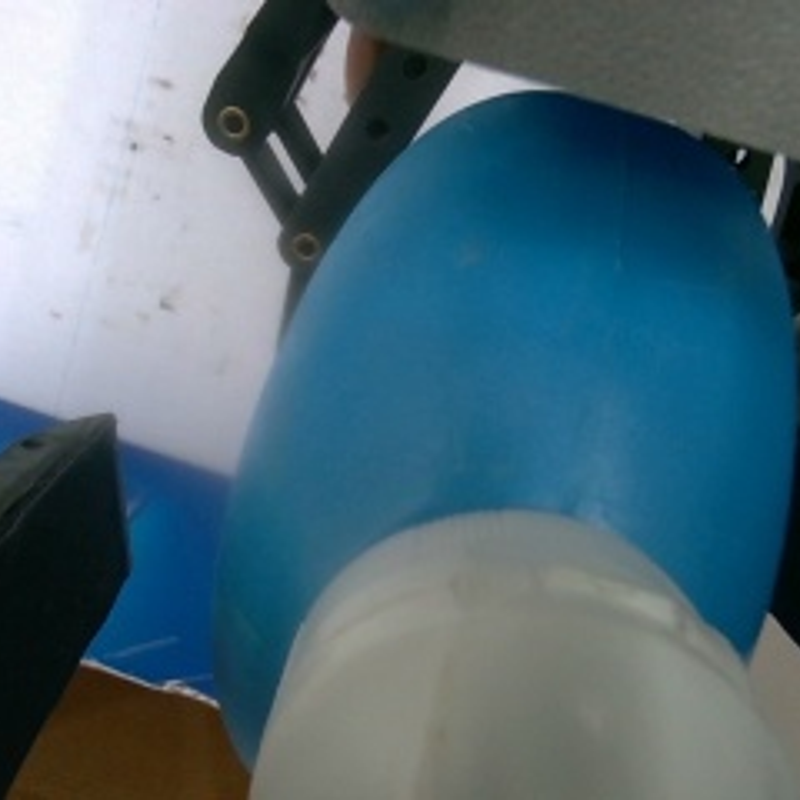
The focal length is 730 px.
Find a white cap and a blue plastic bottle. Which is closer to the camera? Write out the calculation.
White cap: pixel (508, 668), depth ≈ 5.2 cm
Blue plastic bottle: pixel (535, 358), depth ≈ 7.4 cm
Depths: 5.2 < 7.4
Closer to the camera: white cap
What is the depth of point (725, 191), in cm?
8.9
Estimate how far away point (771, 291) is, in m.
0.086
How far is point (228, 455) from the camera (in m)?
0.387
